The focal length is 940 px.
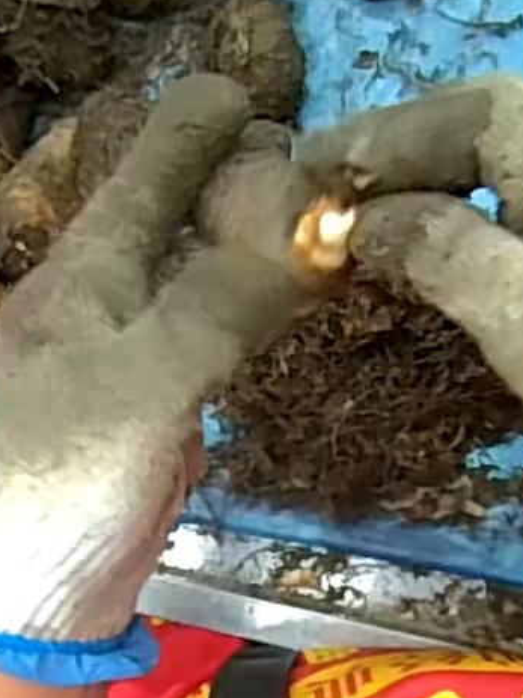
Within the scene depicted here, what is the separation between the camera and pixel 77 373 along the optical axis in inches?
10.64

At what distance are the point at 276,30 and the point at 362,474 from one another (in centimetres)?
20.6

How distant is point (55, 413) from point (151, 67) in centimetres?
27.4

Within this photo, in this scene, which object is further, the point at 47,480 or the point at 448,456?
the point at 448,456

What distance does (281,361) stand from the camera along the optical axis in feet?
1.446

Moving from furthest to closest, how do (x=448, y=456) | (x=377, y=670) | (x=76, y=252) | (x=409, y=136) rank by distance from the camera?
(x=448, y=456) > (x=377, y=670) > (x=76, y=252) > (x=409, y=136)

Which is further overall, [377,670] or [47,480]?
[377,670]

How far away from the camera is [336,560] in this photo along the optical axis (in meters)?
0.446

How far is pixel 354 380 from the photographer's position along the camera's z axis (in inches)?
16.88

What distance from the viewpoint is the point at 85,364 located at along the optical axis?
0.891ft

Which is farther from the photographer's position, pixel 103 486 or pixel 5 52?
pixel 5 52

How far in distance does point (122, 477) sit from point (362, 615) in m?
0.216

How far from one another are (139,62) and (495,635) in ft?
1.082

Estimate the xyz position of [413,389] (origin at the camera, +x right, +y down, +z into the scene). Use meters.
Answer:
(0.070, 0.019, 0.426)

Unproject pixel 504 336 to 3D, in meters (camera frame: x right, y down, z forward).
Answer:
(0.065, -0.003, 0.250)

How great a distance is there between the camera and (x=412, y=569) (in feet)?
1.439

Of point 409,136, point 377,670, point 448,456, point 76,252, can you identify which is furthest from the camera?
point 448,456

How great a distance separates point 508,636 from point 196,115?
0.282 metres

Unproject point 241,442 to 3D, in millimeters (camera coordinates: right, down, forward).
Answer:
(-9, 45, 450)

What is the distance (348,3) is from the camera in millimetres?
478

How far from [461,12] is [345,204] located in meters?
0.245

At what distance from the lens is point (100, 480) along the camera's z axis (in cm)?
26.0

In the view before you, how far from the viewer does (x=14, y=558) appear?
26.8 cm
